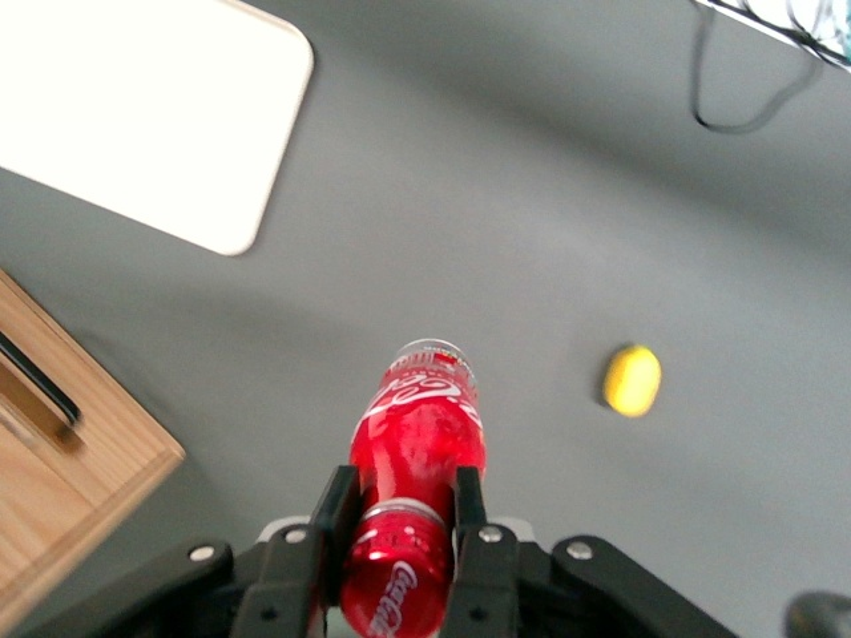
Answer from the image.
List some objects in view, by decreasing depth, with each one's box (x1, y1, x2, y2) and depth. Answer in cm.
- yellow oval object: [604, 346, 662, 417]; 61.2 cm
- white rectangular board: [0, 0, 312, 255]; 57.9 cm
- wooden drawer box: [0, 271, 183, 635]; 53.3 cm

